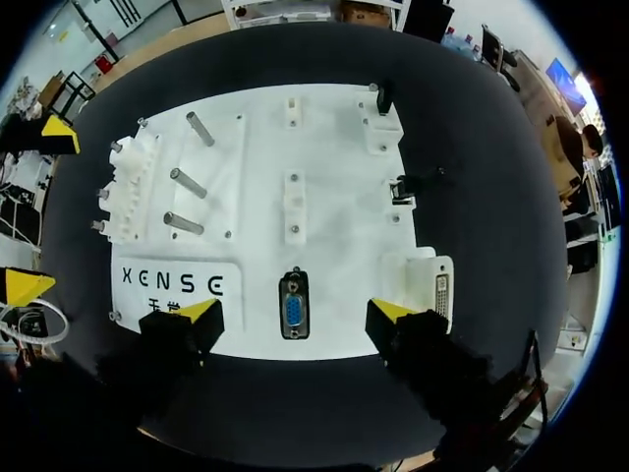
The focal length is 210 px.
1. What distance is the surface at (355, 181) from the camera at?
about 15.7 cm
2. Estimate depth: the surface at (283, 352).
about 13.6 cm
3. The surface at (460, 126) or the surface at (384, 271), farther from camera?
the surface at (460, 126)
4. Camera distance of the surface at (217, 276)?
about 14.7 cm
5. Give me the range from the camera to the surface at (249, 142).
about 16.9 cm
